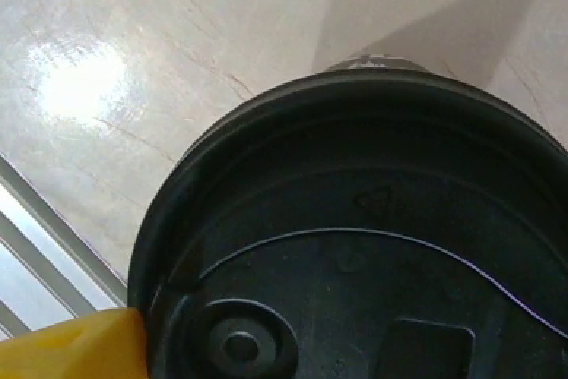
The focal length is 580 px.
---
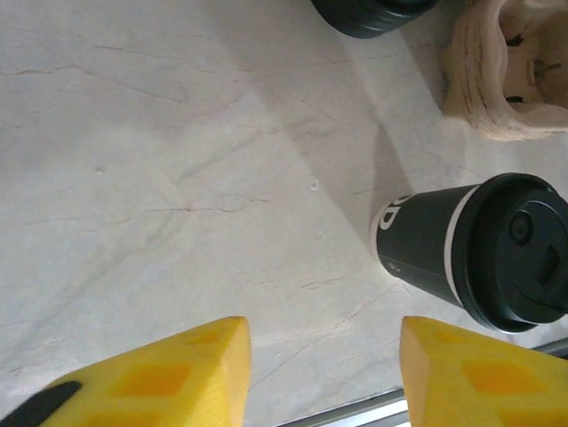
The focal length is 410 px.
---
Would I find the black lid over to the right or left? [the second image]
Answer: right
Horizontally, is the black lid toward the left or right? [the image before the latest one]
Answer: right
